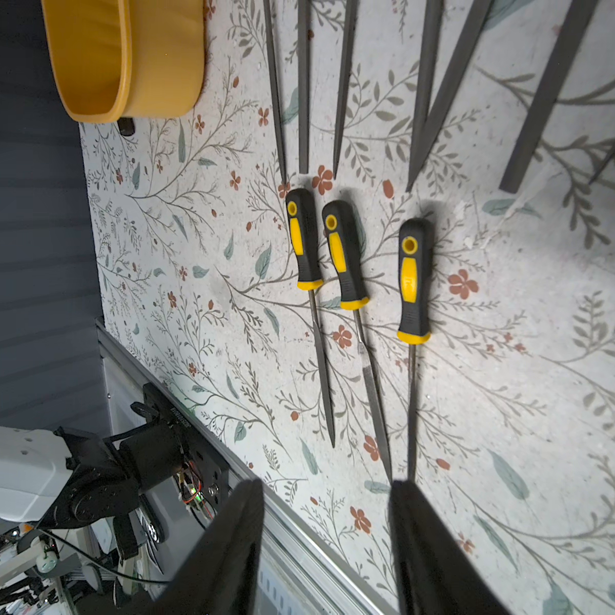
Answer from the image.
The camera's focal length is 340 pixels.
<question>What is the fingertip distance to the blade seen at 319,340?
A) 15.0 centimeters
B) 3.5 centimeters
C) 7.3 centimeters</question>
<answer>A</answer>
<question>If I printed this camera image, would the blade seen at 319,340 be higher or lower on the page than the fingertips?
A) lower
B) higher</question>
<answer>B</answer>
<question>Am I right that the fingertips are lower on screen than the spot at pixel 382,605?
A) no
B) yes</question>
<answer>A</answer>
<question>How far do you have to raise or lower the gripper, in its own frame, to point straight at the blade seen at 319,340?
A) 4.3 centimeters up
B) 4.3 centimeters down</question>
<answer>B</answer>
